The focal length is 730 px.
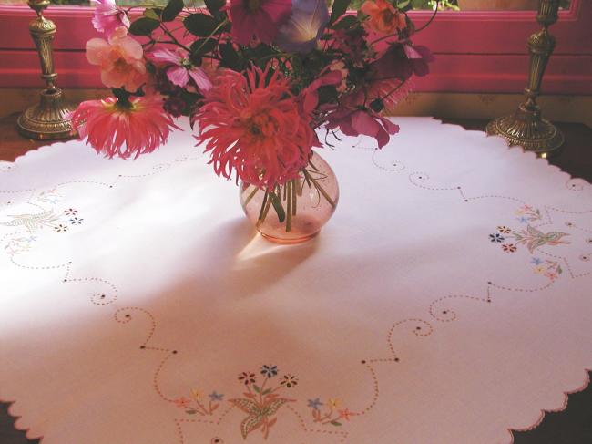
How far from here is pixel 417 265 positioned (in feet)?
3.49

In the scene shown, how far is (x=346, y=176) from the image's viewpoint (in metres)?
1.31

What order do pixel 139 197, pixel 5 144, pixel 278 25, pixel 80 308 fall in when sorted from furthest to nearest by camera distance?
pixel 5 144 > pixel 139 197 > pixel 80 308 > pixel 278 25

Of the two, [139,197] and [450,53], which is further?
[450,53]

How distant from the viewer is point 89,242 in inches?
44.0

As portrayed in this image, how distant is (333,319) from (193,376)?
203 millimetres

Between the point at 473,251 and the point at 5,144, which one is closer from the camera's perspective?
the point at 473,251

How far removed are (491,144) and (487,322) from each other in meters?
0.57

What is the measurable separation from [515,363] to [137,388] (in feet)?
1.50

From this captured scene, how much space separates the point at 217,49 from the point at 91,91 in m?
0.85

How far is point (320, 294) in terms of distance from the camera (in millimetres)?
1005

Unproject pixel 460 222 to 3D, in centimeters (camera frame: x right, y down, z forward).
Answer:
(27, 0, 117)

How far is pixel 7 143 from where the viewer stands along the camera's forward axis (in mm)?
1479

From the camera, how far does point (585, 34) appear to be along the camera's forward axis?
1.57 metres

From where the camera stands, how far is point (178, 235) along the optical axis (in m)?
1.14

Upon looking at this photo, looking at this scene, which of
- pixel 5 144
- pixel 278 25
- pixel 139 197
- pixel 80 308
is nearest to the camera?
pixel 278 25

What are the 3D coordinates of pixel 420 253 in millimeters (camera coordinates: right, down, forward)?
(187, 48, 1092)

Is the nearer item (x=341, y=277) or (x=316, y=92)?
(x=316, y=92)

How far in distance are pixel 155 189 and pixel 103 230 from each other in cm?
15

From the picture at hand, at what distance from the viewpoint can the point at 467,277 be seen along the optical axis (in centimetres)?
104

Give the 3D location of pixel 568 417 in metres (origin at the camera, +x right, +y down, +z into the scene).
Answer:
(0.32, 0.23, 0.84)

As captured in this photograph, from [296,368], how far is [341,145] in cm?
64

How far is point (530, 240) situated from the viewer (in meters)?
1.12
